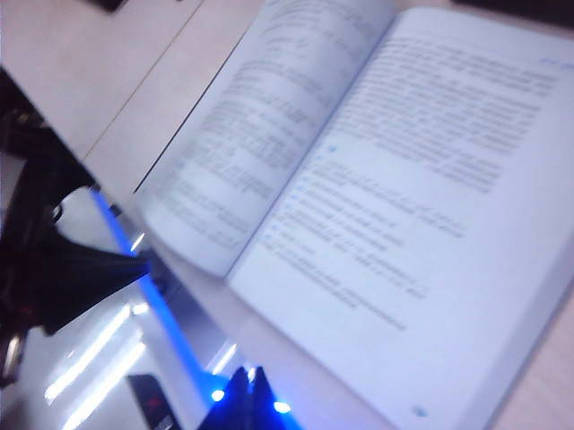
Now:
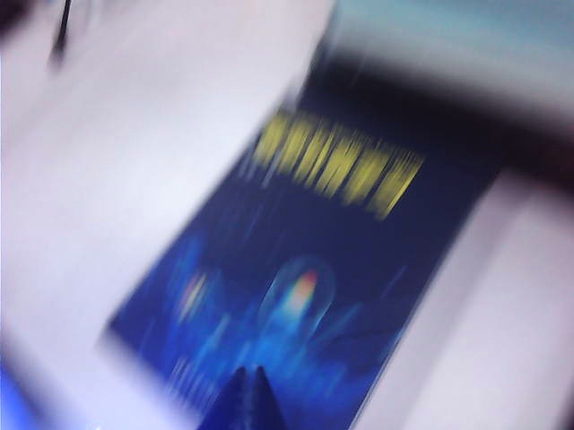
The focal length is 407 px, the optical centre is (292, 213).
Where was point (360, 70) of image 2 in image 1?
out of view
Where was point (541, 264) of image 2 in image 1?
out of view
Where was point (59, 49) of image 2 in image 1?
out of view
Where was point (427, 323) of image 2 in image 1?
out of view
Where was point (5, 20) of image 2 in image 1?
out of view
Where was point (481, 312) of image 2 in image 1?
out of view
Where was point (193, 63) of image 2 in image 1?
out of view
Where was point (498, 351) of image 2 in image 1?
out of view
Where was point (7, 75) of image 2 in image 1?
out of view
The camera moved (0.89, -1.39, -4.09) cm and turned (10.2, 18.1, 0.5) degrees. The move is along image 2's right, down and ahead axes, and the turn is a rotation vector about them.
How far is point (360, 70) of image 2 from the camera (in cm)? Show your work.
Same point in image 1: out of view, so can't triangulate
Depth by eye ≈ 35.7 cm
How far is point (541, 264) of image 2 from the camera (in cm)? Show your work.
Same point in image 1: out of view, so can't triangulate
Depth by eye ≈ 29.5 cm
